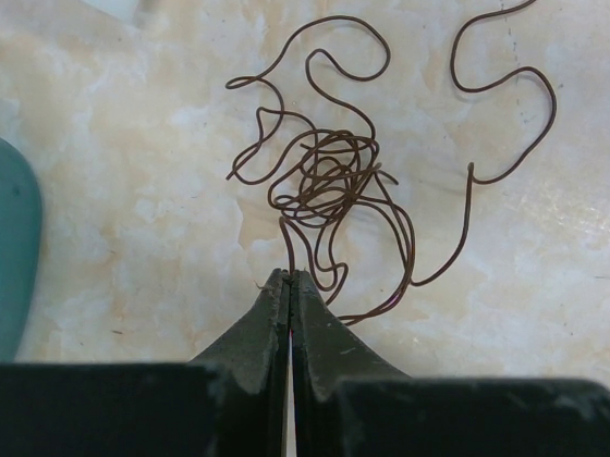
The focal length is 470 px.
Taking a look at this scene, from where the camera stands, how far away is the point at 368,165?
25.6 centimetres

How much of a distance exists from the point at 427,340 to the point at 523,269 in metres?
0.06

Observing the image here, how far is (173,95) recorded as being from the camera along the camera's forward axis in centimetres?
28.5

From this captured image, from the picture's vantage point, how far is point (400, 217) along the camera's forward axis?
255 millimetres

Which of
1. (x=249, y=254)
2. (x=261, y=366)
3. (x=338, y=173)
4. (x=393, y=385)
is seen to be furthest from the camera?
(x=249, y=254)

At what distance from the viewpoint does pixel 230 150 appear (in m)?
0.28

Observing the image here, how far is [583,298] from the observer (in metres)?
0.23

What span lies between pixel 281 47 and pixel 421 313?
167 millimetres

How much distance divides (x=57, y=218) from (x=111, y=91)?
9.8cm

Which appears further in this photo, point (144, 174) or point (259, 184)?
point (144, 174)

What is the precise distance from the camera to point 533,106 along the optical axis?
22.9 centimetres

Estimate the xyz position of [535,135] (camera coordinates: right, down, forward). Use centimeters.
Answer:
(11.2, -4.5, 23.1)

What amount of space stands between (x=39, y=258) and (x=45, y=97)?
114 mm

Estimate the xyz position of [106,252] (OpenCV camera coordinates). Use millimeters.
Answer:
(-135, 17, 315)

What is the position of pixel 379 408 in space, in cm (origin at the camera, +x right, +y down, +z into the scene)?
(0.5, 1.2, 3.2)

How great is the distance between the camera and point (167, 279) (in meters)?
0.30

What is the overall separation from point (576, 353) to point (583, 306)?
0.080 feet

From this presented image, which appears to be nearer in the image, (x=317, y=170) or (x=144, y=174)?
(x=317, y=170)

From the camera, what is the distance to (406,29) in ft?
0.79

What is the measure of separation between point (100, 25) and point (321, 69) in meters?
0.15

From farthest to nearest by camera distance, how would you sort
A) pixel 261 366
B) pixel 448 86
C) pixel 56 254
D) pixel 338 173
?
pixel 56 254
pixel 338 173
pixel 448 86
pixel 261 366

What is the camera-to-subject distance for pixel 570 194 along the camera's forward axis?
0.754ft

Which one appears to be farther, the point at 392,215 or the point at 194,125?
the point at 194,125
